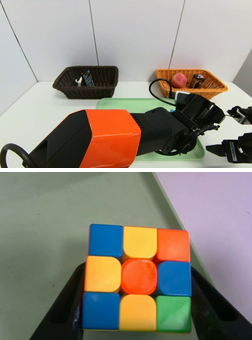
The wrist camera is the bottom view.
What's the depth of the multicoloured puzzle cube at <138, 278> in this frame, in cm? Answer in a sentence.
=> Seen from the camera, the multicoloured puzzle cube at <138, 278> lies at a depth of 9.9 centimeters.
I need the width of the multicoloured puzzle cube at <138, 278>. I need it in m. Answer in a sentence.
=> The true width of the multicoloured puzzle cube at <138, 278> is 0.059 meters.
